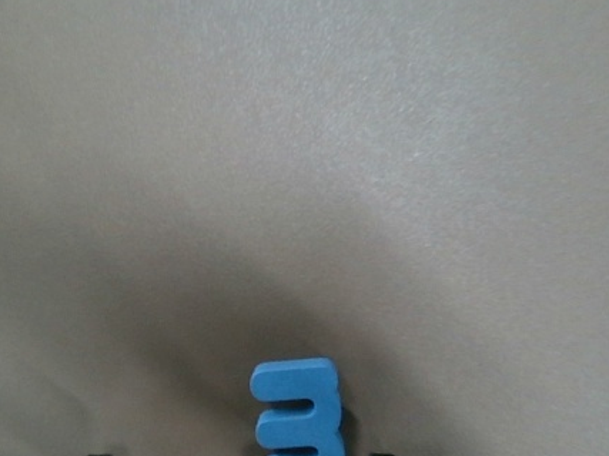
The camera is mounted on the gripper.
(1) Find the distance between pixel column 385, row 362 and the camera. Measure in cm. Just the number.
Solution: 15.4
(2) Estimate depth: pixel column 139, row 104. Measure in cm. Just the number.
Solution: 15.1
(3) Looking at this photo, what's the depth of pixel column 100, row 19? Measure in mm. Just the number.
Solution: 149
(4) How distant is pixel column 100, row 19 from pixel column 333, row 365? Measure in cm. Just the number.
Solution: 11.3
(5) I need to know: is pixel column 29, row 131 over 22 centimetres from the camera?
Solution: No.
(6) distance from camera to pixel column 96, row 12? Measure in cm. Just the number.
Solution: 14.9
